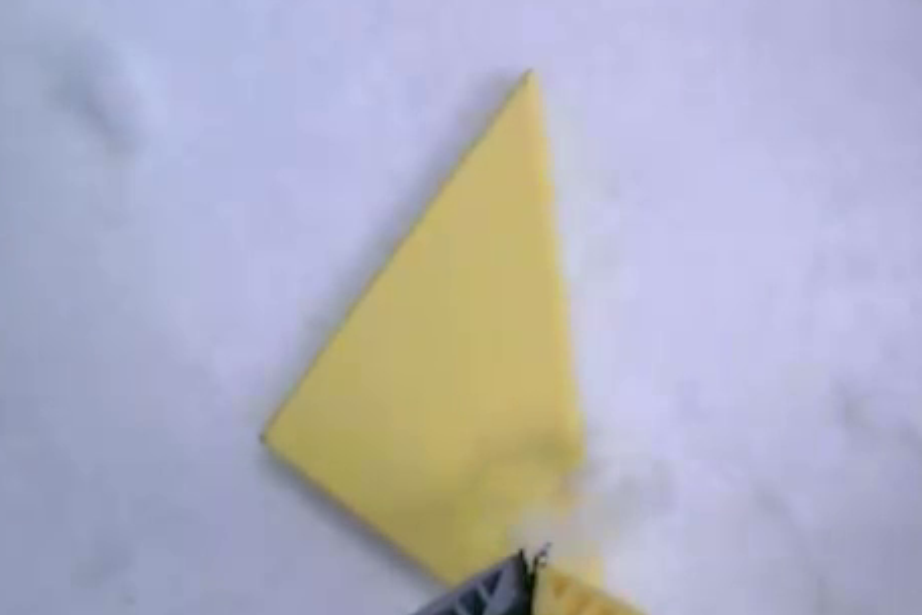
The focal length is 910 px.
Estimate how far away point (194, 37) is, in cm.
14.0
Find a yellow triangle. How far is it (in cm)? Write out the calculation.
Location: (432, 418)
Opposite edges: (392, 258), (574, 392)
Size in the image = sqrt((574 - 392)**2 + (392 - 258)**2) = 226 px
Actual size ~ 3.4 cm
Distance = focal length * actual size / size in the image = 910 * 3.4 / 226 = 13.7 cm
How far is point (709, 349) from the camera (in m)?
0.146
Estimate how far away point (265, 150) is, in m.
0.142
